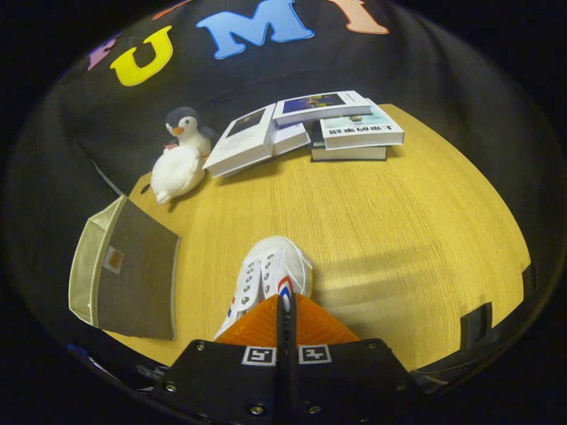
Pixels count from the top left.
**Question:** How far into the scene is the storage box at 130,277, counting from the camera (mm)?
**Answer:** 214 mm.

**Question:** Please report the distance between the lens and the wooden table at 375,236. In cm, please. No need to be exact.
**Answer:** 26 cm.

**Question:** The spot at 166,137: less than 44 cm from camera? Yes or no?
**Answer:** No.

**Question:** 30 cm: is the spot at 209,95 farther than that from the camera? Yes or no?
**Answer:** Yes.

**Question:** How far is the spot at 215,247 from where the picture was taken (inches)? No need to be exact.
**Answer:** 14 in.

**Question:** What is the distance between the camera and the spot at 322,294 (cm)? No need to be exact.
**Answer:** 24 cm.

